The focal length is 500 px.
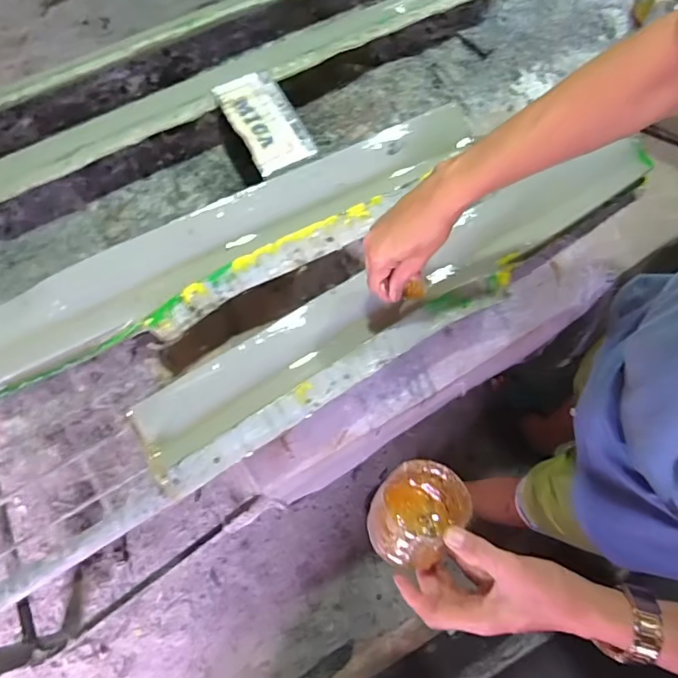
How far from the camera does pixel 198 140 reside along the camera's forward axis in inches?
28.77

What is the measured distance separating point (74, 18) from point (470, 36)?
65.88 inches

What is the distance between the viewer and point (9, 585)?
532mm

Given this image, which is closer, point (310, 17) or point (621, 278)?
point (621, 278)

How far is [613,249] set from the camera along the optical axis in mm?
735

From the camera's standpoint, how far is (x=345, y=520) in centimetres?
131.6

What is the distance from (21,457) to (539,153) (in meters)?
0.645

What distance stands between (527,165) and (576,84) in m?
0.071

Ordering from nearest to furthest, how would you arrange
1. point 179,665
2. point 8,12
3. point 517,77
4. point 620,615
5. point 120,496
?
point 620,615, point 120,496, point 517,77, point 179,665, point 8,12

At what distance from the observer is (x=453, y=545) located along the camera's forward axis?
388 millimetres

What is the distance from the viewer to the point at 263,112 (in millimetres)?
627

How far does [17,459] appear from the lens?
58.0 cm

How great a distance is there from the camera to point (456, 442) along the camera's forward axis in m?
1.358

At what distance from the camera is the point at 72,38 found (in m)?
1.811

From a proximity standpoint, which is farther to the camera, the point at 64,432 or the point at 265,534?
the point at 265,534

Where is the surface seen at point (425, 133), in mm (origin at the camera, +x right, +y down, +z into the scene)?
(112, -267, 645)

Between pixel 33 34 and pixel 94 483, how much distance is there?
76.15 inches

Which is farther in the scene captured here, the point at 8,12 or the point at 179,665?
the point at 8,12

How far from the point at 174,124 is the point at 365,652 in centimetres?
122.4

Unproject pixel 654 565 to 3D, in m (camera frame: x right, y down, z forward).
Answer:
(0.346, 0.248, 0.544)

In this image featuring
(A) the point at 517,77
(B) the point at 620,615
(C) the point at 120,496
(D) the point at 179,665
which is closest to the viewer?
(B) the point at 620,615

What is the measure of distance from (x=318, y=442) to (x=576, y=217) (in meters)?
0.467

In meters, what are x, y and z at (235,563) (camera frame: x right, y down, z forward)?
(-0.268, 0.578, 1.280)
